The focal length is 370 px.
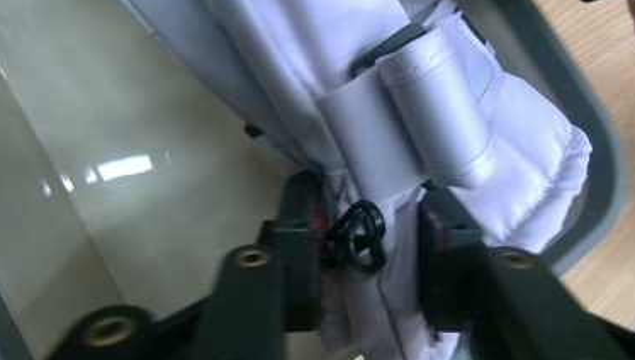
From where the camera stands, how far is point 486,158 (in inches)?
3.02

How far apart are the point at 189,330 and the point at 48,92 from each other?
157 mm

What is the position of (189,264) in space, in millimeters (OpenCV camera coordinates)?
(-57, 38, 165)

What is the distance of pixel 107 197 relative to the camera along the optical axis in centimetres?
16.3

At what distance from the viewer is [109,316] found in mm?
62

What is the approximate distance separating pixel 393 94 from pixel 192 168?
125 mm

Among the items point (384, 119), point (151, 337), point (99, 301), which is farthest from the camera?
point (99, 301)

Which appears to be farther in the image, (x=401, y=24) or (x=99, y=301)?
(x=99, y=301)

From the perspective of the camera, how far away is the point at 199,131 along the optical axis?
181mm

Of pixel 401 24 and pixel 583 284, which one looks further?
pixel 583 284

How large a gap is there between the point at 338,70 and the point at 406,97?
0.055 ft

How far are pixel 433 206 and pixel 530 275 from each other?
0.025 m

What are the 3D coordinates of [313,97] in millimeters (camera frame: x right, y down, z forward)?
(-1, -18, 81)

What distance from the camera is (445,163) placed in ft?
0.252

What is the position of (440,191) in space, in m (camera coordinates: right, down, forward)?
(0.031, 0.003, 0.091)

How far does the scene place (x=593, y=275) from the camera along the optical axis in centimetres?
22.5

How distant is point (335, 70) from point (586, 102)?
0.115 m

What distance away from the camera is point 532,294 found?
6.0cm

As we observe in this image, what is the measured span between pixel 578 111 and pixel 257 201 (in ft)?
0.464

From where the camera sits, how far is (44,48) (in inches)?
6.79

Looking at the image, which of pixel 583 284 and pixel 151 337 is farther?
pixel 583 284

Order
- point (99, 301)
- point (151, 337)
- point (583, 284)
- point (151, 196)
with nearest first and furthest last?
1. point (151, 337)
2. point (99, 301)
3. point (151, 196)
4. point (583, 284)

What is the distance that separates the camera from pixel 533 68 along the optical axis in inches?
5.85
